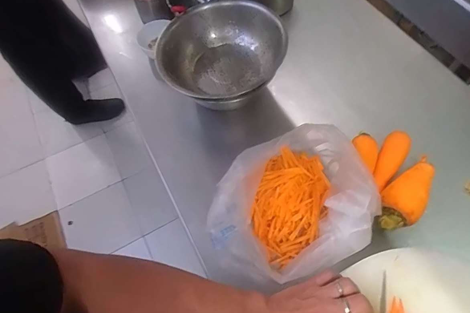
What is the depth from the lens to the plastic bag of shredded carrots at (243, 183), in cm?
52.8
